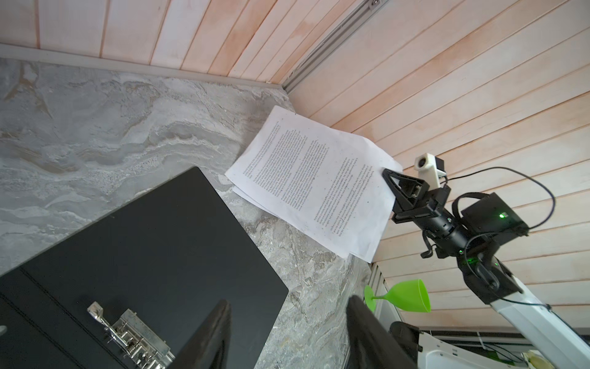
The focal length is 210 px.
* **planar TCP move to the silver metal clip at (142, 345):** Left 175 millimetres, down 181 millimetres
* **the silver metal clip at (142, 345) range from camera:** 249 millimetres
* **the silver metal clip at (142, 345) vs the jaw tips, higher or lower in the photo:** Lower
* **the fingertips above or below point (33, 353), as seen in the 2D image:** Above
